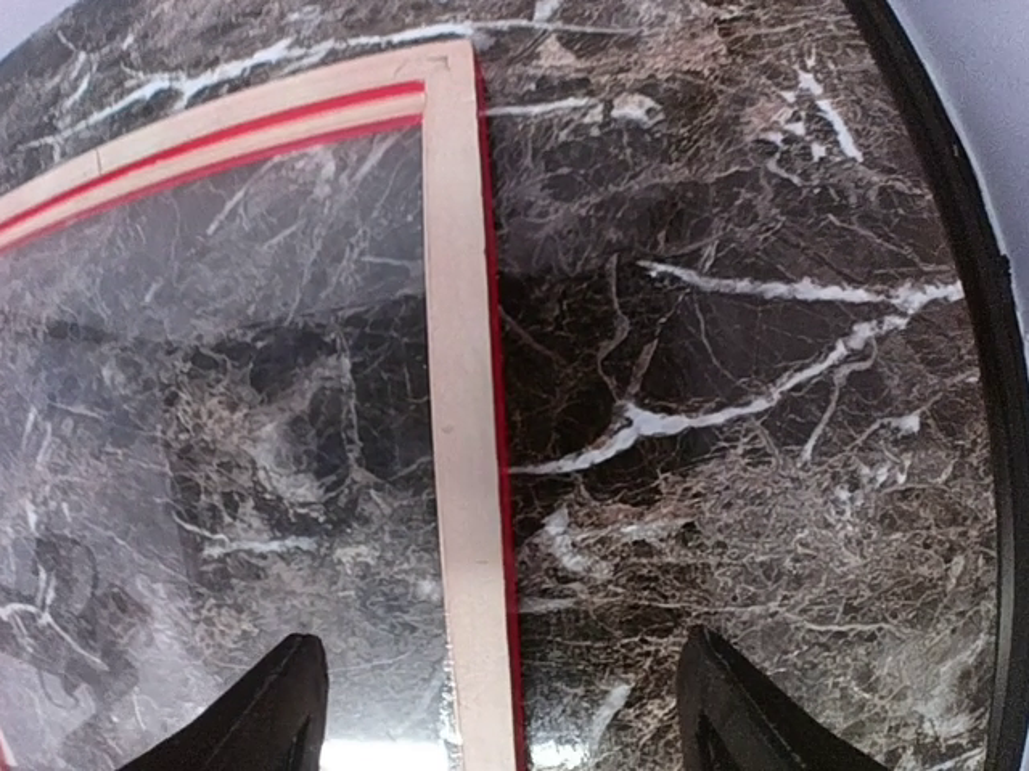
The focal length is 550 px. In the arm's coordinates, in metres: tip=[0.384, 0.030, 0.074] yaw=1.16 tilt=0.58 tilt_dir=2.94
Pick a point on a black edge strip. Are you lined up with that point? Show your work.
Black edge strip: at (967, 240)
Where the gripper would land: (529, 588)
Error right in the picture ~ 0.161 m
Error up in the picture ~ 0.109 m
Picture right, in the arm's axes = (cos(yaw), sin(yaw)) = (cos(1.16), sin(1.16)) = (0.399, 0.917)
Picture up, in the arm's axes = (-sin(yaw), cos(yaw)) = (-0.917, 0.399)
Move = error right * picture right + error up * picture up = 0.161 * (0.399, 0.917) + 0.109 * (-0.917, 0.399) = (-0.036, 0.191) m
Goal = tip + move = (0.384, 0.030) + (-0.036, 0.191) = (0.348, 0.221) m
Length of the move = sqrt((-0.036)**2 + 0.191**2) = 0.194 m
Lined up (within 0.02 m)? 0.194 >= 0.02, so no
